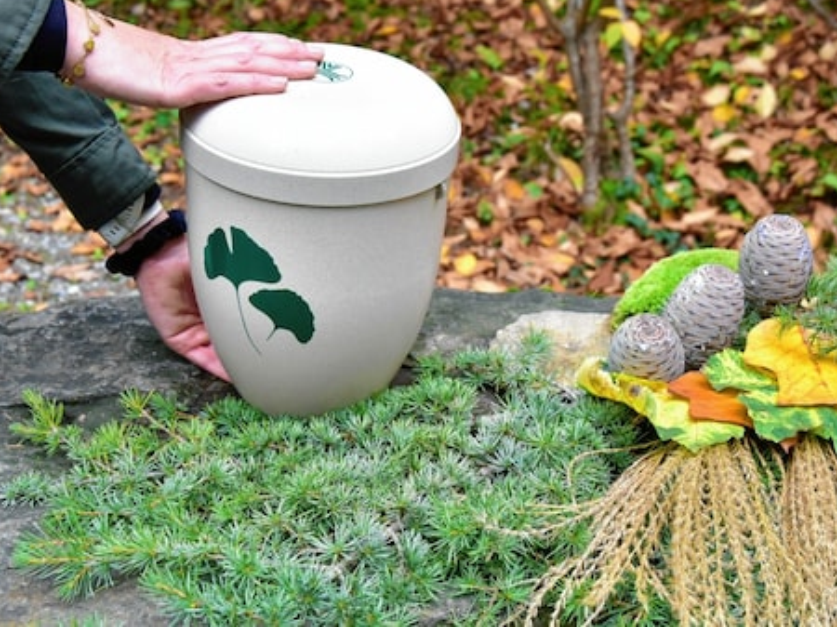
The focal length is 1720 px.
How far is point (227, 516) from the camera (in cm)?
116.4
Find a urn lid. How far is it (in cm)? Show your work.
Pixel: (330, 133)
Edge pixels: (185, 147), (456, 121)
Size in pixels = sqrt((456 - 185)**2 + (147 - 121)**2) = 272 px
True size ~ 18.9 cm
Distance = focal length * true size / size in pixels = 1720 * 18.9 / 272 = 119.5 cm
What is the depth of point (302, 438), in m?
1.267
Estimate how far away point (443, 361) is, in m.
1.368
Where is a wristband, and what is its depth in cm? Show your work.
Pixel: (147, 244)
Edge pixels: (112, 272), (185, 218)
Size in pixels = sqrt((185 - 112)**2 + (272 - 218)**2) = 91 px
True size ~ 7.4 cm
Distance = focal length * true size / size in pixels = 1720 * 7.4 / 91 = 139.9 cm
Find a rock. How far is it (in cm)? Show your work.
Pixel: (562, 339)
Edge pixels: (493, 337), (609, 341)
Size in pixels = sqrt((609 - 493)**2 + (341 - 337)**2) = 116 px
True size ~ 9.5 cm
Distance = focal length * true size / size in pixels = 1720 * 9.5 / 116 = 140.9 cm
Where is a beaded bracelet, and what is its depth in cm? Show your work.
Pixel: (86, 45)
Edge pixels: (67, 84), (97, 12)
Size in pixels = sqrt((97 - 67)**2 + (84 - 12)**2) = 78 px
True size ~ 5.6 cm
Distance = focal length * true size / size in pixels = 1720 * 5.6 / 78 = 123.5 cm
